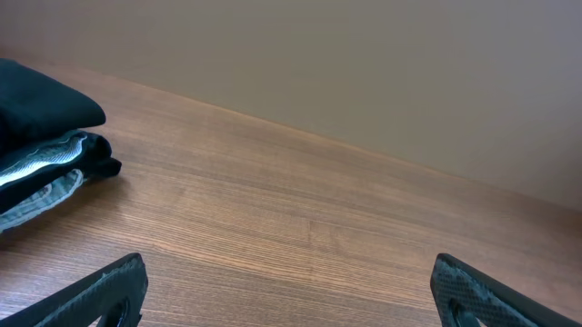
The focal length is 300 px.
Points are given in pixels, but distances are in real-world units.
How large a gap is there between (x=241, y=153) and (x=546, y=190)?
0.754 metres

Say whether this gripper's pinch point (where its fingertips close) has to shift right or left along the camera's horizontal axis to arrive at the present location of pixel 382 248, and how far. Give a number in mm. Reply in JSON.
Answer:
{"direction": "right", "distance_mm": 120}

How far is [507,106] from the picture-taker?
597 millimetres

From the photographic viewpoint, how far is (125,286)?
8.4cm

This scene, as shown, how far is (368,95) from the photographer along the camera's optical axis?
1.917 feet

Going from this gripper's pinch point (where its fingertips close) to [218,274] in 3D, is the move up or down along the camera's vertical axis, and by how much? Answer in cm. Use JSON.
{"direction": "down", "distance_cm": 7.1}

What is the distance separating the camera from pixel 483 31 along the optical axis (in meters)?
0.518

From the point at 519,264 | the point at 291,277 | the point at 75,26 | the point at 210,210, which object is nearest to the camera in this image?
the point at 291,277

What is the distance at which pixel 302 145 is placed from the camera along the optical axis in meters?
0.566

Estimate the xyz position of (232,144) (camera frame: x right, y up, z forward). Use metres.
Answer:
(-0.098, 0.032, 0.490)

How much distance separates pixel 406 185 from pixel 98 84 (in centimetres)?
59.3

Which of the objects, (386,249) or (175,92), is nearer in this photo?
(386,249)

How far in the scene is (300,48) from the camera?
53.4 cm

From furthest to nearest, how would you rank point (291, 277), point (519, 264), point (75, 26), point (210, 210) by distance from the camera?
point (75, 26), point (519, 264), point (210, 210), point (291, 277)

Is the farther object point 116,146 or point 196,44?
point 196,44

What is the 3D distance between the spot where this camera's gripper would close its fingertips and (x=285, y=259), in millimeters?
236

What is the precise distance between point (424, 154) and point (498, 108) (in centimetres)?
16.9

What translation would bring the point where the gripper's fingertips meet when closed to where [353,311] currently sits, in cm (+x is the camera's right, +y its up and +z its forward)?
(6.2, -11.3, 19.7)

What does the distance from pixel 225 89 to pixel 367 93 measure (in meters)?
0.279

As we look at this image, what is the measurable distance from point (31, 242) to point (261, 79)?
0.425 meters

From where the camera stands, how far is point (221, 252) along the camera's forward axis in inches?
11.92

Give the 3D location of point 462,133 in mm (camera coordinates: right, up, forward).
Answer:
(367, 67, 631)

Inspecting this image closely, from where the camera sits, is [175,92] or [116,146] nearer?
[116,146]

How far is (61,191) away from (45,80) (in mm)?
107

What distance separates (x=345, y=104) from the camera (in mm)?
594

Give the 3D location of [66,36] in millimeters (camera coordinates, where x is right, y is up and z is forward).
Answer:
(-405, 230, 525)

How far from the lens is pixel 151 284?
25.1 centimetres
